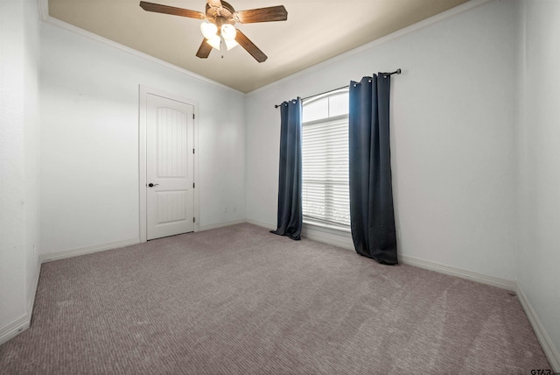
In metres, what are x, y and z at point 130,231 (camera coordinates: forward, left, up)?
(3.21, 2.26, -0.67)

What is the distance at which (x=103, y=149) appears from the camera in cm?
293

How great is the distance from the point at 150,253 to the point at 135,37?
2.91 meters

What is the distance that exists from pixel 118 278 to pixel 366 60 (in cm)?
399

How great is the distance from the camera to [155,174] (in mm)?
3471

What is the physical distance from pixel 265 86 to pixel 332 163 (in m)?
2.24

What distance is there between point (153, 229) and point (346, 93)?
3.73 meters

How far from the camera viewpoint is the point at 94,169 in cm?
287

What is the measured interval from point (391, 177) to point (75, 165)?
4.03 m

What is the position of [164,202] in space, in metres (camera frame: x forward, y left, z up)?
(3.60, 1.95, -0.26)

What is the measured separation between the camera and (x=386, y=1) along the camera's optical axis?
7.15 feet

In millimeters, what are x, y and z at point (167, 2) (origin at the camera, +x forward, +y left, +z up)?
(2244, 1189, 1957)

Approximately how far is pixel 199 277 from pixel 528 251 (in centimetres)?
291

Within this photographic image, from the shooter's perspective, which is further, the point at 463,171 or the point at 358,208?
the point at 358,208

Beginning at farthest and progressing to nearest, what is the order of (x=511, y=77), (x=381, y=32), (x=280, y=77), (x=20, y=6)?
(x=280, y=77) > (x=381, y=32) > (x=511, y=77) > (x=20, y=6)

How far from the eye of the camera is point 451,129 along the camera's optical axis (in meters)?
2.29

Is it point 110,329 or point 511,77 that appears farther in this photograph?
point 511,77

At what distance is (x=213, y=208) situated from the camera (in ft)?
14.1

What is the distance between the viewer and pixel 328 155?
3432mm

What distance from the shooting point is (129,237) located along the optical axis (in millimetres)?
3203

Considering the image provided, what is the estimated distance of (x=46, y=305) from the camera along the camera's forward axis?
5.56ft

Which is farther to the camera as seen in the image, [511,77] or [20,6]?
[511,77]

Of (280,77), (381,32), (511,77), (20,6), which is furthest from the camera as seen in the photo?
(280,77)
